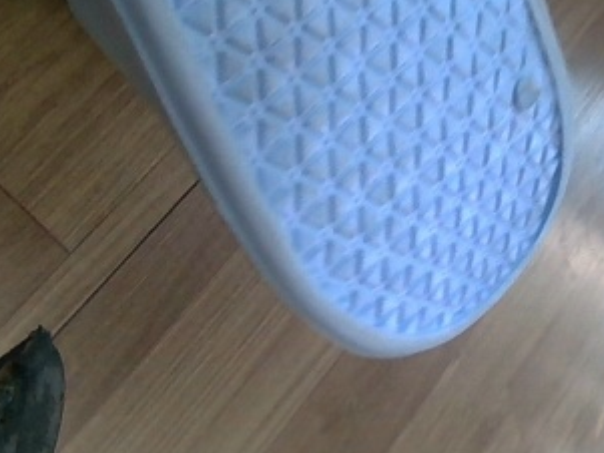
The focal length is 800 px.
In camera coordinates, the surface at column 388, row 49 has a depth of 15.6 cm.
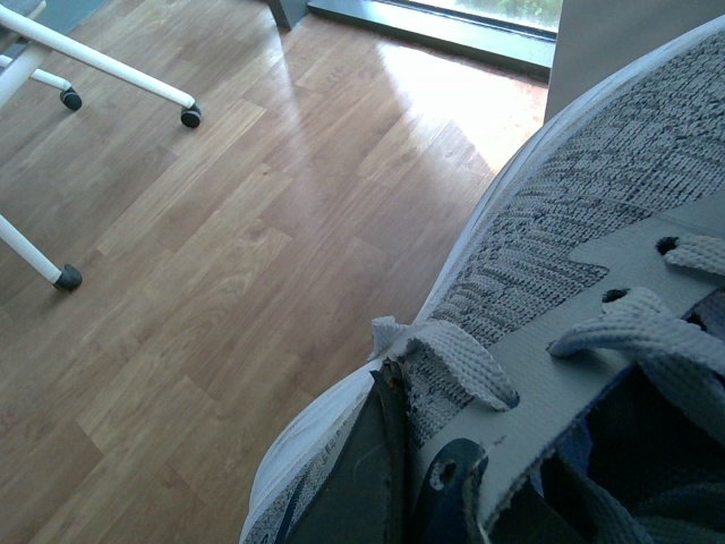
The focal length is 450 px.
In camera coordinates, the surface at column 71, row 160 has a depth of 113.8 cm.
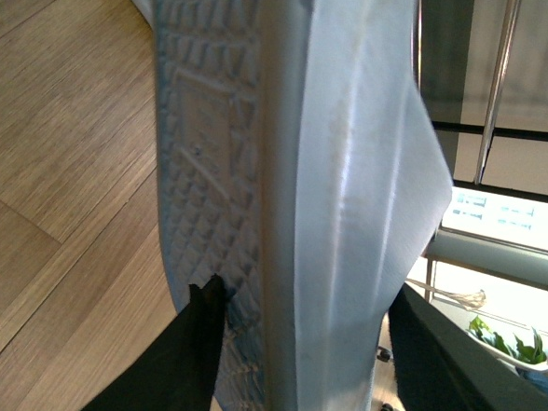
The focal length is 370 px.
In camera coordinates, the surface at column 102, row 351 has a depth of 26.6 cm.
